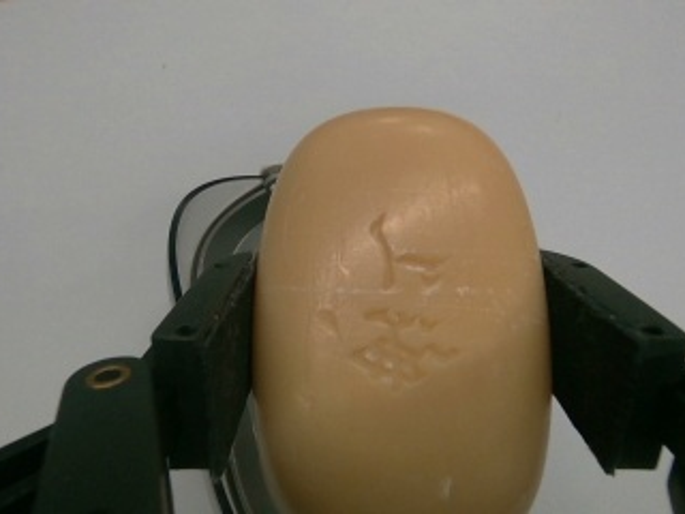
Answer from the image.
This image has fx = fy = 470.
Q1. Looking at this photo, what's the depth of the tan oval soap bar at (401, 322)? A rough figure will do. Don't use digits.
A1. seven centimetres

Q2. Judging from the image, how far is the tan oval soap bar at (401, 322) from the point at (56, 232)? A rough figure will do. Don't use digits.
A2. nineteen centimetres

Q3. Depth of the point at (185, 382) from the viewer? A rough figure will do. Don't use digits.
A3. seven centimetres

